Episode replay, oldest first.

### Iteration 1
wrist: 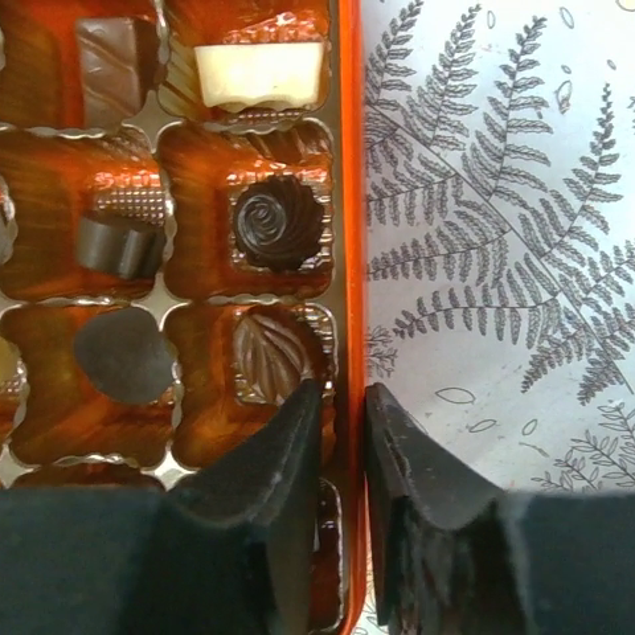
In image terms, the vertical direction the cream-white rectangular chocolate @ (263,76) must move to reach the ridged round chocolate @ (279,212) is down.

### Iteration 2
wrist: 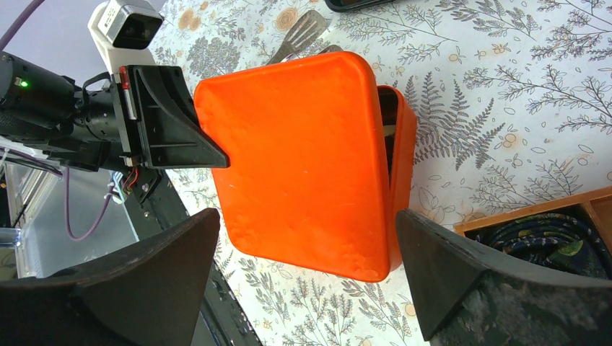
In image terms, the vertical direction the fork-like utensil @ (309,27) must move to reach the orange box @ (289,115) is down.
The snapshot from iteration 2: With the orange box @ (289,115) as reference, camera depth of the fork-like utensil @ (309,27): farther.
